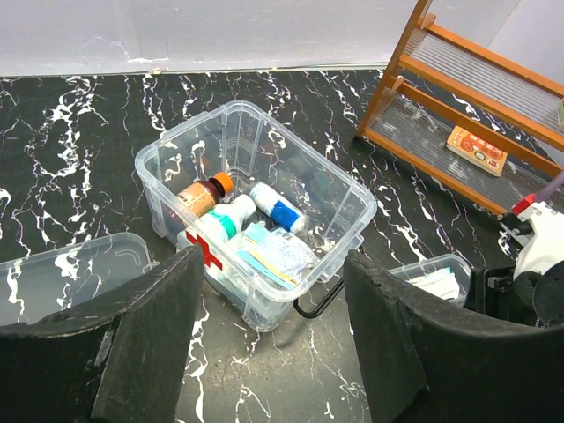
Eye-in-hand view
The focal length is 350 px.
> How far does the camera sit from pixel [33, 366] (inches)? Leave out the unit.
2.0
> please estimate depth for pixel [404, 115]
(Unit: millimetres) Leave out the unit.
657
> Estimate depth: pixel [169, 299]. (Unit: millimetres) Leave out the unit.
108
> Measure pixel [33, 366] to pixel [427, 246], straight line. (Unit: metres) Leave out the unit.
0.514
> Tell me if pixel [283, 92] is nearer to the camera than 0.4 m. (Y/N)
N.
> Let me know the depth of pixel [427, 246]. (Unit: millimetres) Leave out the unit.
496
